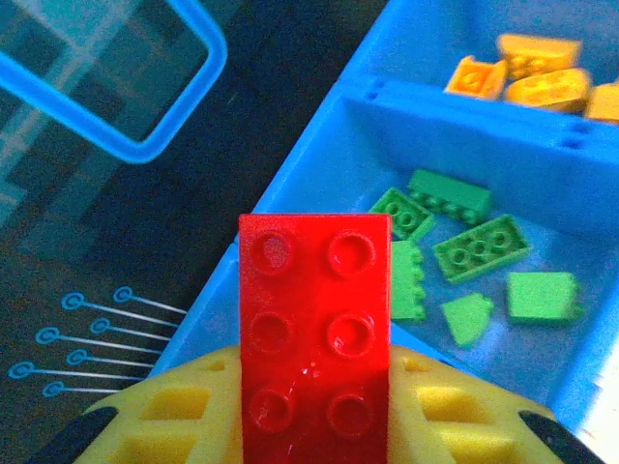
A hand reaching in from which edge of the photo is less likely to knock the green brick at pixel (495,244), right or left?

left

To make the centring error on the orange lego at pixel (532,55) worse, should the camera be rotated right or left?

left

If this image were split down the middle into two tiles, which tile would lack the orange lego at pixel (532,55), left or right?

left

